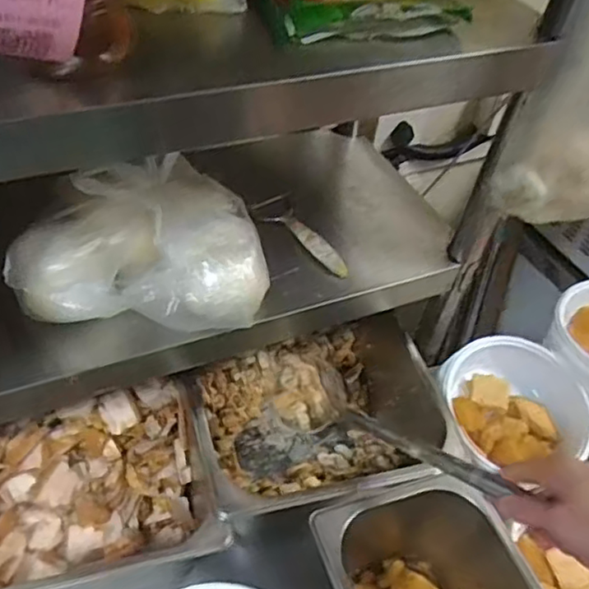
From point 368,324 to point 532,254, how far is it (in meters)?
0.508

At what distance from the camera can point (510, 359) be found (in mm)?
799

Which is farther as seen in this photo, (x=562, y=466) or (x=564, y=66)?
(x=564, y=66)

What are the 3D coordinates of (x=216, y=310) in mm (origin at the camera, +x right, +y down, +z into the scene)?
(-70, 14, 567)

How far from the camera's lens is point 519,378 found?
0.801 metres

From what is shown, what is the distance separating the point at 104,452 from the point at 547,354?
0.521m

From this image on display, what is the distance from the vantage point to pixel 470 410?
0.748 m

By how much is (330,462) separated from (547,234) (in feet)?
2.048

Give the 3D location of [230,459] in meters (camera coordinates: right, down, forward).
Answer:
(-0.076, 0.195, 0.749)

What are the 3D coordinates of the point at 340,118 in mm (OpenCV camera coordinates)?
(71, -270, 982)

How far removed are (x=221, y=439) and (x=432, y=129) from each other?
1.958 ft

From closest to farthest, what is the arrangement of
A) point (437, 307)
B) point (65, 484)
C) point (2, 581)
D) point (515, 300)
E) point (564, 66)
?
point (564, 66), point (2, 581), point (65, 484), point (437, 307), point (515, 300)

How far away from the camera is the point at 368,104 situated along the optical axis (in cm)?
95.1

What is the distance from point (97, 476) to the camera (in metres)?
0.675

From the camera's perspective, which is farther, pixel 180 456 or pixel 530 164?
pixel 180 456

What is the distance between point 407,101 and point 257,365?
43.9cm

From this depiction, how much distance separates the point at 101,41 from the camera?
420mm

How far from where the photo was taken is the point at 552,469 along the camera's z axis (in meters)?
0.461

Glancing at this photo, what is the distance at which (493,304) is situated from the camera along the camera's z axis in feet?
4.175

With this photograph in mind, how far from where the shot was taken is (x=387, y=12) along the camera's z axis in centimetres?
48.3

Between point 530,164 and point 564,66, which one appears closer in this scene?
point 564,66

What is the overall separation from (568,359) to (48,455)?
604 mm

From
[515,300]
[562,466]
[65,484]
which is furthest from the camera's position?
[515,300]
